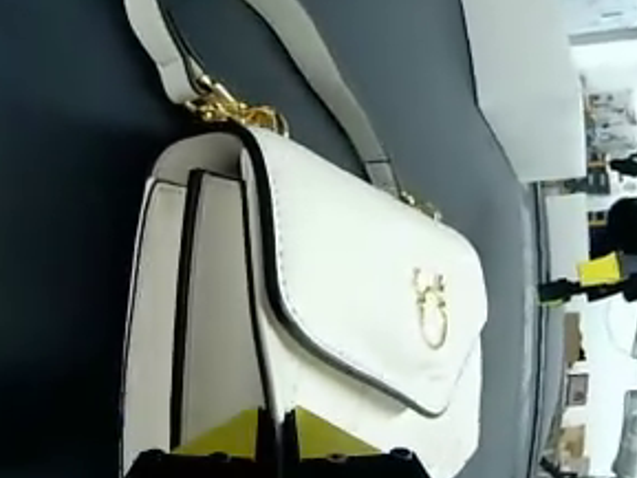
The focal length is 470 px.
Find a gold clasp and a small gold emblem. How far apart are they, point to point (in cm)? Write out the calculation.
Gold clasp: pixel (214, 106), depth: about 16.0 cm
Small gold emblem: pixel (430, 285), depth: about 17.3 cm
Offset across the image: about 10.4 cm
Depth offset = 17.3 - 16.0 = 1.3 cm
Straight-line distance = sqrt(offset across the image^2 + depth offset^2) = sqrt(10.4^2 + 1.3^2) = 10.5 cm
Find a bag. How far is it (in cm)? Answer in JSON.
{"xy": [298, 285], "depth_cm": 11.6}
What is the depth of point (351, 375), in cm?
12.9
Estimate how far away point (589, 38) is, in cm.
395.9
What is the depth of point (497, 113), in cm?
56.2
